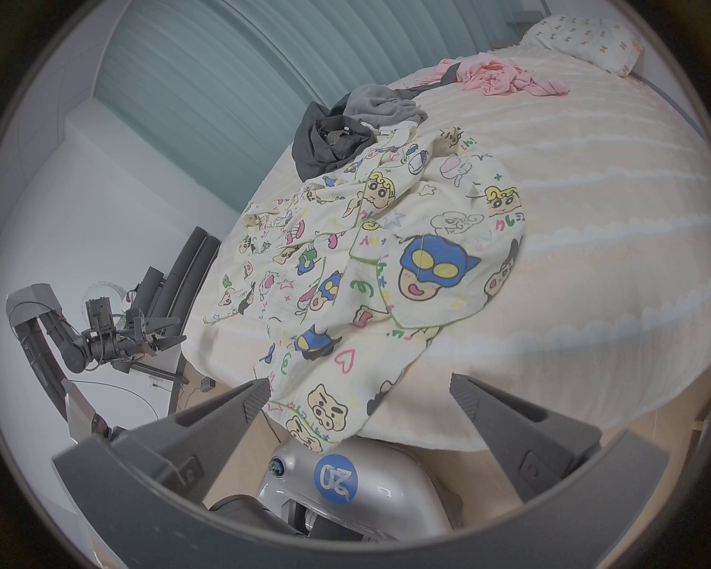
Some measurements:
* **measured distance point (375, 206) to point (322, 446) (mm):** 260
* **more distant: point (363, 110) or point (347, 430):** point (363, 110)
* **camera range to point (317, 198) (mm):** 342
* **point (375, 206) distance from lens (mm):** 207
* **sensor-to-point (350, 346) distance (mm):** 168
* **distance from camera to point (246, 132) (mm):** 1273
